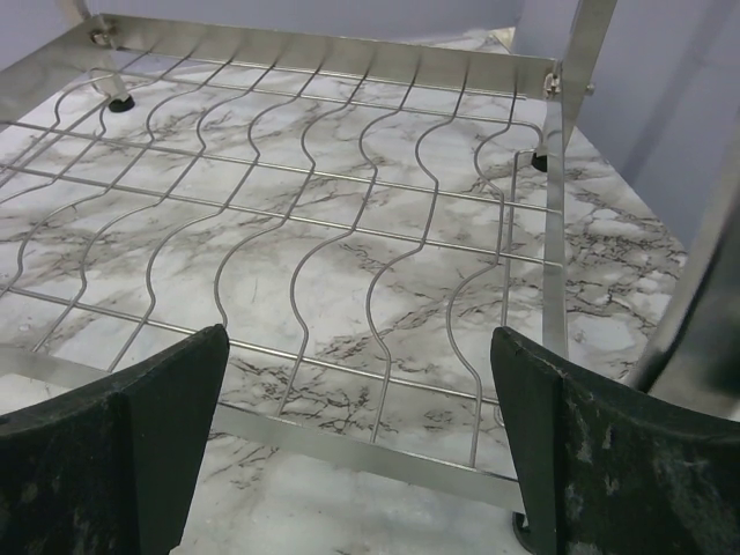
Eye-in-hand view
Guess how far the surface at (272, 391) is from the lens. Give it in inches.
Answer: 9.4
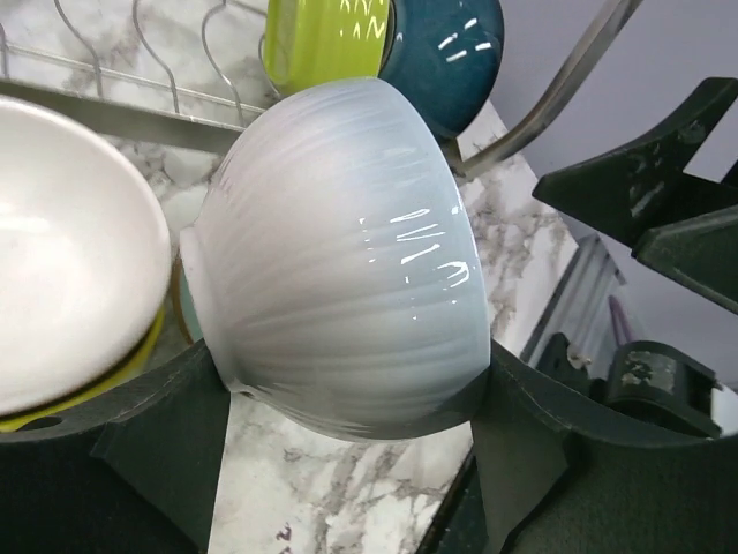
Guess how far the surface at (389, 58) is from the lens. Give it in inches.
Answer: 11.4
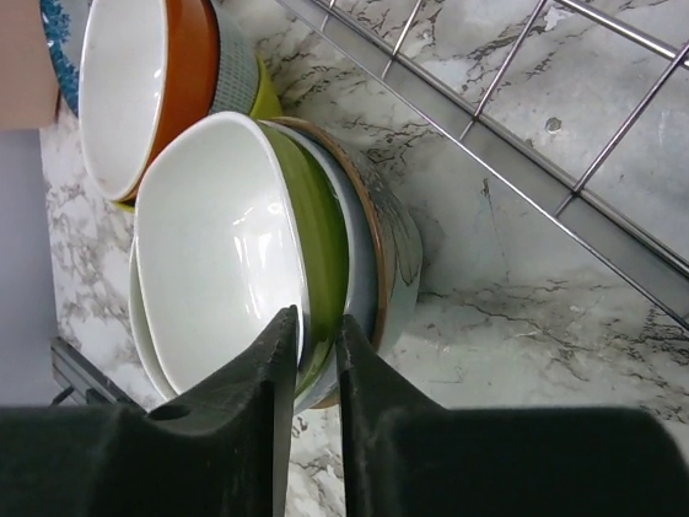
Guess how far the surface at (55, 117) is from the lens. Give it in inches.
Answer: 23.9
